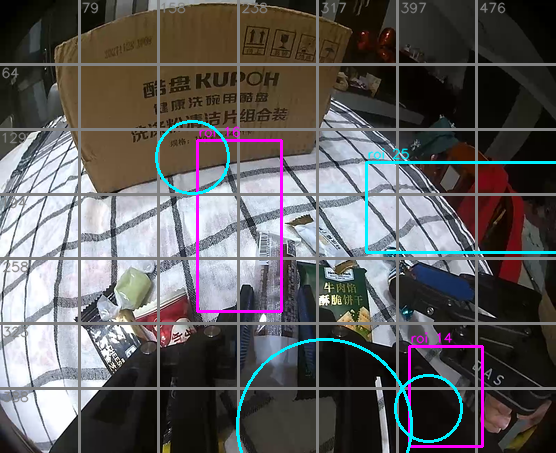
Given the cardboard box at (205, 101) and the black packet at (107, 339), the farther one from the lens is the cardboard box.
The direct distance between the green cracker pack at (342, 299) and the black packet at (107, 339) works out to 0.15 m.
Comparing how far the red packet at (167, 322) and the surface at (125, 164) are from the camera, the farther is the surface at (125, 164).
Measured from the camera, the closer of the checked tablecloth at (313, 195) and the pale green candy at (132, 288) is the pale green candy.
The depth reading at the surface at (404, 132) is 2.39 m.
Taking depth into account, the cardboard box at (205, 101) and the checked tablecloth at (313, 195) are 0.12 m apart.
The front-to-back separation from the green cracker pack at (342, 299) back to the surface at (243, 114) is 0.03 m.
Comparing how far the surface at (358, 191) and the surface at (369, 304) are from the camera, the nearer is the surface at (369, 304).
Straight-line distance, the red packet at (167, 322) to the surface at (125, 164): 0.13 m.
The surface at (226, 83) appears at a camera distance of 0.12 m.
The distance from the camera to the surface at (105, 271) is 0.12 m.
